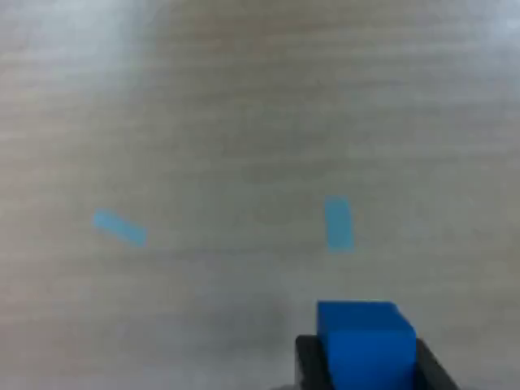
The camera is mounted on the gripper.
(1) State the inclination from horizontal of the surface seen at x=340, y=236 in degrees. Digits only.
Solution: 0
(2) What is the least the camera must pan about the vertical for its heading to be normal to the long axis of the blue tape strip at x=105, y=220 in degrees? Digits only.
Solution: 28
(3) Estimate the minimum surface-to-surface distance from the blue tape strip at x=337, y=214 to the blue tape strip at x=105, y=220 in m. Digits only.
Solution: 0.076
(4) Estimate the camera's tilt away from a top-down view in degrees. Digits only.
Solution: 15
